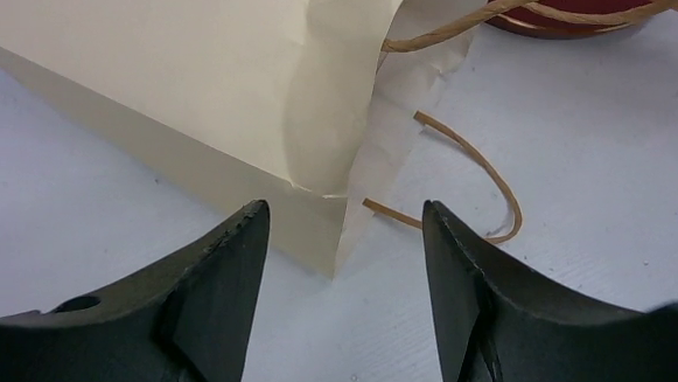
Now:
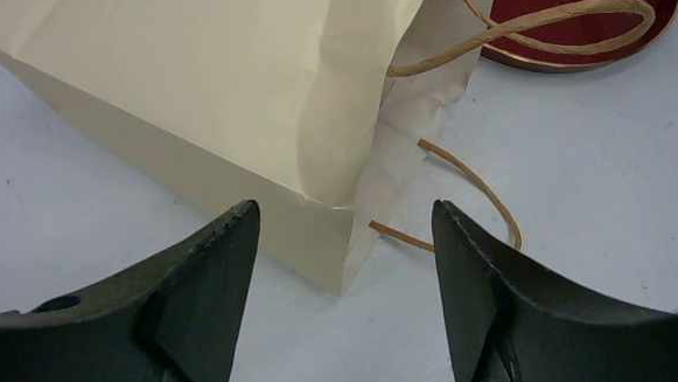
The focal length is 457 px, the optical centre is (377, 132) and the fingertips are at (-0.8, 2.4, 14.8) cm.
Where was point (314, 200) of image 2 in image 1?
[303, 187]
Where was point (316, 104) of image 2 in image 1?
[303, 82]
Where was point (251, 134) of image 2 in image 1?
[232, 116]
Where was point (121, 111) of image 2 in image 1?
[86, 89]
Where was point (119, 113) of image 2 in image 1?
[84, 92]
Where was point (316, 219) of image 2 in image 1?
[306, 206]
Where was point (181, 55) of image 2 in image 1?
[149, 25]
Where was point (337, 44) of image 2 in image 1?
[326, 13]
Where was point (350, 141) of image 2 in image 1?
[342, 125]
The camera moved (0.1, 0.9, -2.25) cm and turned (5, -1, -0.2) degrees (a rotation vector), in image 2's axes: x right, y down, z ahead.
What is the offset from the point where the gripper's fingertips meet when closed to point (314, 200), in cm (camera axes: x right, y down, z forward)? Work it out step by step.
Match in image 1: (303, 187)
Lens distortion: small
Without the rotation = (303, 187) rotated by (-5, 1, 0.2) degrees = (310, 228)
Parallax in y = 228 − 200 = 28 px
Pixels from centre = 228 − 132 = 96 px
Depth = (focal length × move down − pixels from centre × move ahead) / parallax = (457 × 0.9 − 96 × (-2.25)) / 28 = (411.3 − (-216)) / 28 = 627.3 / 28 = 22.4 cm
Right of the camera = (x − centre x) × depth / focal length = (314 − 377) × 22.4 / 457 = -3.1 cm
Down from the camera = (y − centre y) × depth / focal length = (200 − 132) × 22.4 / 457 = 3.3 cm
From the fingertips = (right, down, depth) − fingertips = (-3.1, 3.3, 22.4) − (-0.8, 2.4, 14.8) = (-2.3, 0.9, 7.6) cm
Between the fingers? no
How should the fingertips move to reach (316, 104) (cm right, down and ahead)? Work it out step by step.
Match in image 1: (303, 82)
Lens distortion: small
Without the rotation = (303, 82) rotated by (-5, 1, 0.2) degrees = (312, 122)
Parallax in y = 122 − 104 = 18 px
Pixels from centre = 122 − 132 = -10 px
Depth = (focal length × move down − pixels from centre × move ahead) / parallax = (457 × 0.9 − (-10) × (-2.25)) / 18 = (411.3 − 22.5) / 18 = 388.8 / 18 = 21.6 cm
Right of the camera = (x − centre x) × depth / focal length = (316 − 377) × 21.6 / 457 = -2.9 cm
Down from the camera = (y − centre y) × depth / focal length = (104 − 132) × 21.6 / 457 = -1.3 cm
From the fingertips = (right, down, depth) − fingertips = (-2.9, -1.3, 21.6) − (-0.8, 2.4, 14.8) = (-2.1, -3.7, 6.8) cm
Between the fingers? no
